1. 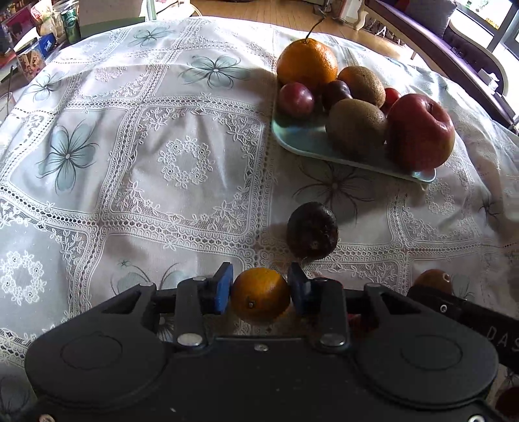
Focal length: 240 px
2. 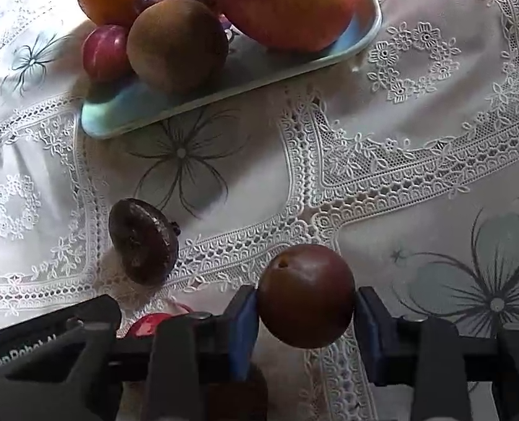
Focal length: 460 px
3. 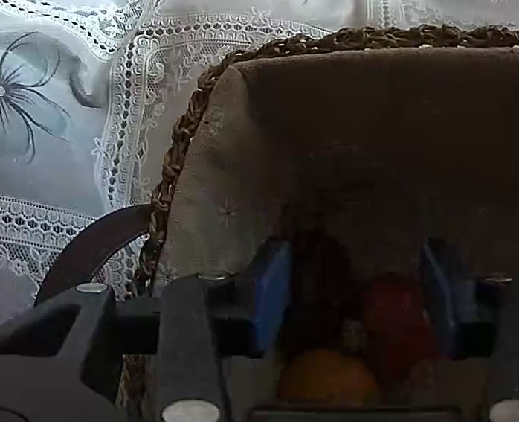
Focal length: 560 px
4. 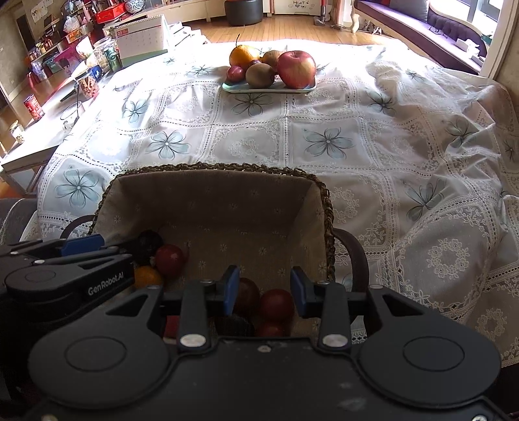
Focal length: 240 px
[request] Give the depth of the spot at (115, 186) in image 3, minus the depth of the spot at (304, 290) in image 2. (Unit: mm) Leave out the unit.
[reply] 132
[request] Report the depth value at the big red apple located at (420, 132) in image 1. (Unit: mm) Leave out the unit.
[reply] 179
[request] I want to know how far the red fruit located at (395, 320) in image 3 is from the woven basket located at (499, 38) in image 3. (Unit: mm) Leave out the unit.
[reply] 107
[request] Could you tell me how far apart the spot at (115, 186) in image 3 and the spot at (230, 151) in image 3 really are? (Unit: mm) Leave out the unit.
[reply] 105
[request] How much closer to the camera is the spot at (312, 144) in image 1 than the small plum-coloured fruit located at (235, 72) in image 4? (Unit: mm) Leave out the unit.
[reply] 237
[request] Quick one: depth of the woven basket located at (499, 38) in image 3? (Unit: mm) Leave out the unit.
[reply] 155
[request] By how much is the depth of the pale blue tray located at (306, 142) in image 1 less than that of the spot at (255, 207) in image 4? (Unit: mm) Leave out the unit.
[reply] 41
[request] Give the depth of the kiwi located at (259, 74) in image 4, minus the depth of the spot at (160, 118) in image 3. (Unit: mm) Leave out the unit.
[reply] 156
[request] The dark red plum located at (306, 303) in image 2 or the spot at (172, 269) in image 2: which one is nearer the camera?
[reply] dark red plum located at (306, 303) in image 2
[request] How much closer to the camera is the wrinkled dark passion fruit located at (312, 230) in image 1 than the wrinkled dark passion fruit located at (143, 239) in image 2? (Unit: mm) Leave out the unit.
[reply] 51
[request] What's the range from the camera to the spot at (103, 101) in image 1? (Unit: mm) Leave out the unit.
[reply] 205
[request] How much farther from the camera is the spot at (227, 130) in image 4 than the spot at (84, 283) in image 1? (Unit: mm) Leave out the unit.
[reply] 280
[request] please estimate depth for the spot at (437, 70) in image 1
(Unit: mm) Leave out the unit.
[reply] 925
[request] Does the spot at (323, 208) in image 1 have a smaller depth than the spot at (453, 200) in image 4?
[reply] Yes.
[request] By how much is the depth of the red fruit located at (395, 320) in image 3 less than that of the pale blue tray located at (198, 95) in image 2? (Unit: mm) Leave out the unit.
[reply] 53
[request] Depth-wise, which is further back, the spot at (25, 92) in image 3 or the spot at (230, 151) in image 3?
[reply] spot at (25, 92) in image 3
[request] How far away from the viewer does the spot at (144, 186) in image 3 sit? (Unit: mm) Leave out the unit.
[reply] 257
